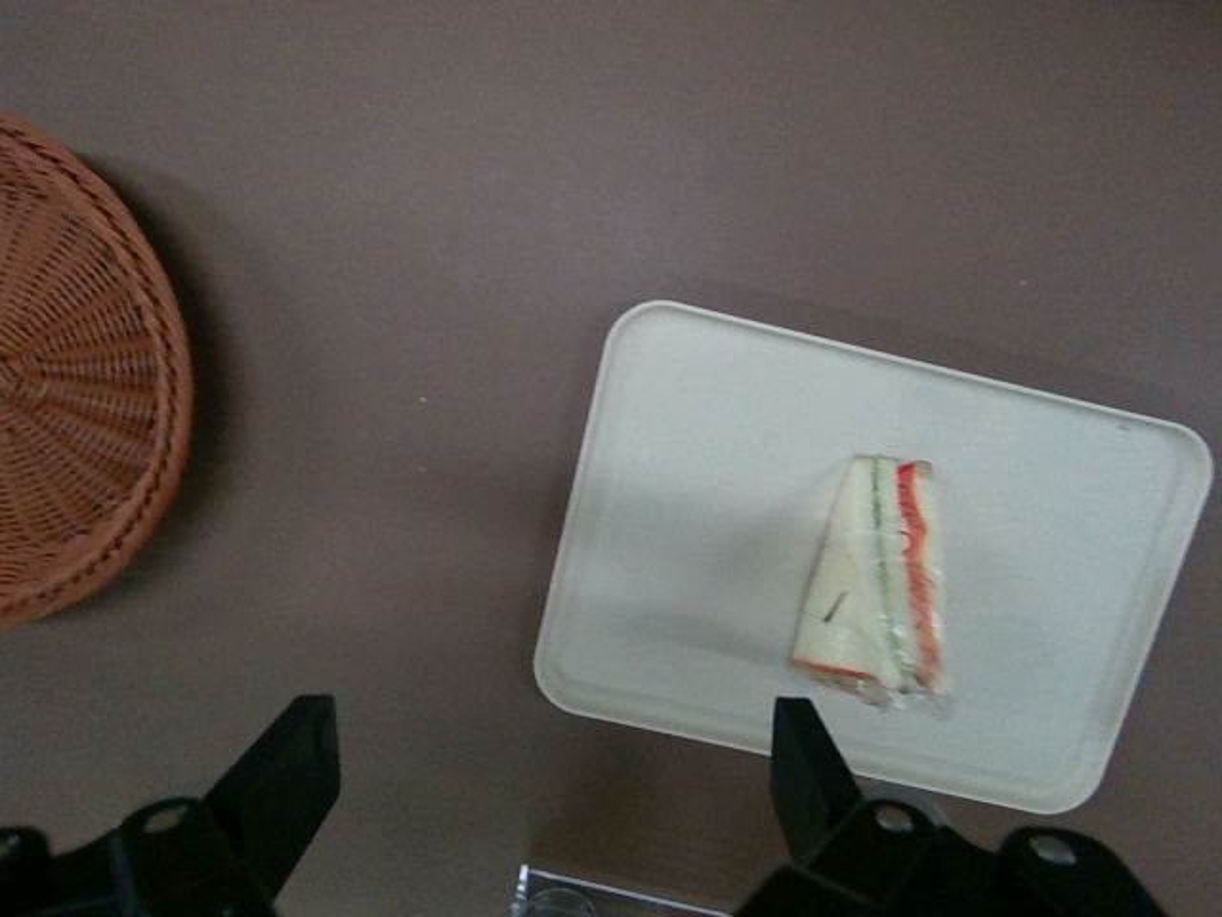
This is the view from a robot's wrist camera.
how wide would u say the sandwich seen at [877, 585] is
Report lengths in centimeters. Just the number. 7.8
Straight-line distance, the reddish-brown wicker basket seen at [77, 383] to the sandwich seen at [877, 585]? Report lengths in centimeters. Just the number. 50.1
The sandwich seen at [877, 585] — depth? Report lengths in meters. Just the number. 0.456
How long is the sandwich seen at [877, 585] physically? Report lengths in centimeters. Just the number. 15.2
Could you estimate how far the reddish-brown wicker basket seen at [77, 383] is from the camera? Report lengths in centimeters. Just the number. 44.2
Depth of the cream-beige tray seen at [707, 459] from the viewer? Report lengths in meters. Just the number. 0.460
